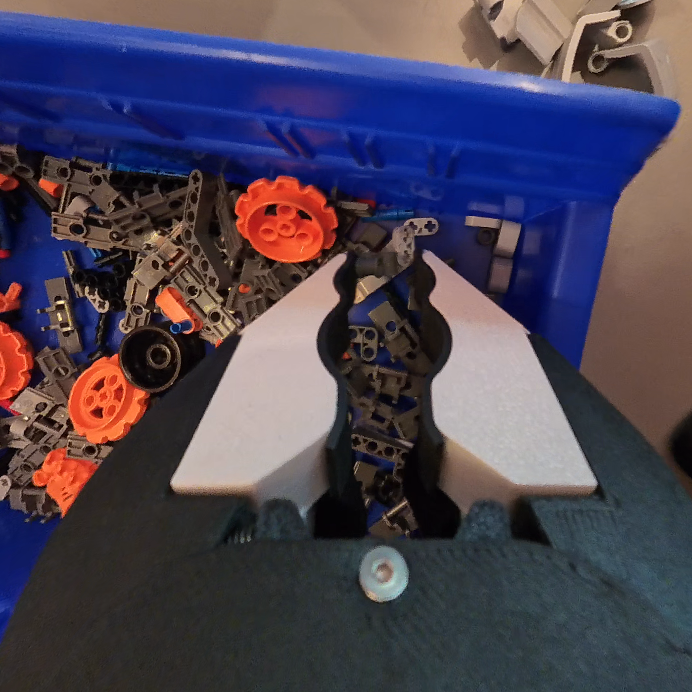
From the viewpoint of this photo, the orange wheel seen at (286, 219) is 6.0 inches away.
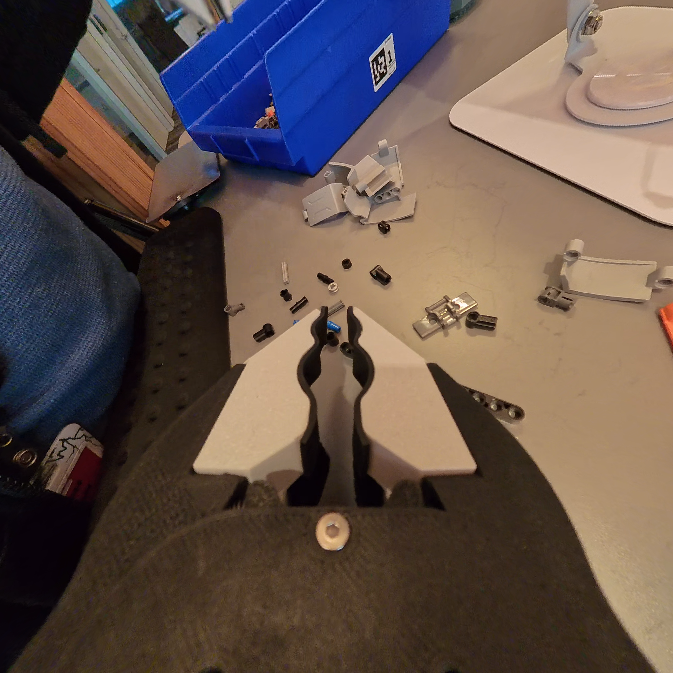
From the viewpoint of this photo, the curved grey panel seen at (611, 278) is 5.8 inches away.
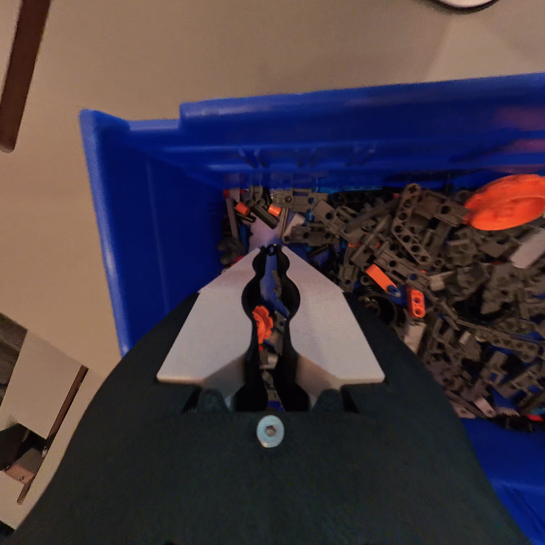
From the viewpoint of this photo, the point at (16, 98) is 6.9 inches away.
